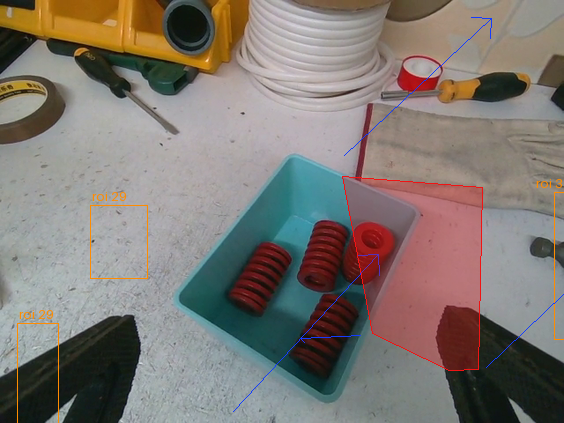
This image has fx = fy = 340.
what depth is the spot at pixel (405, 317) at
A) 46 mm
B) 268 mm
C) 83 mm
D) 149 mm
B
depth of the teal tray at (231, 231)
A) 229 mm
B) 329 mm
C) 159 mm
A
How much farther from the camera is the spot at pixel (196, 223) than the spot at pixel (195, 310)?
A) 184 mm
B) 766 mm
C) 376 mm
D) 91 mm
D
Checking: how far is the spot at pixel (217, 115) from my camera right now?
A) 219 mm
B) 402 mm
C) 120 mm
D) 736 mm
B
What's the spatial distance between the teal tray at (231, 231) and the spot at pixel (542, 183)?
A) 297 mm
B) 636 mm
A
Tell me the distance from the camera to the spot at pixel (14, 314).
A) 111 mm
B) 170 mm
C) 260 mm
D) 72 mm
C
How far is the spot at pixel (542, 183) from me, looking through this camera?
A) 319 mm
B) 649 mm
A
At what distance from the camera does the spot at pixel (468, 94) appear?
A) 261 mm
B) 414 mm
B
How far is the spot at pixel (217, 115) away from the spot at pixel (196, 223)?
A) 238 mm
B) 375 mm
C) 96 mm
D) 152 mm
D
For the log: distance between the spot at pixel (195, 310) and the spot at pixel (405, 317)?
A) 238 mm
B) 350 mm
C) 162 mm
C
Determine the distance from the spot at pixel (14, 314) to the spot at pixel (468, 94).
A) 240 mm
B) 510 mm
B
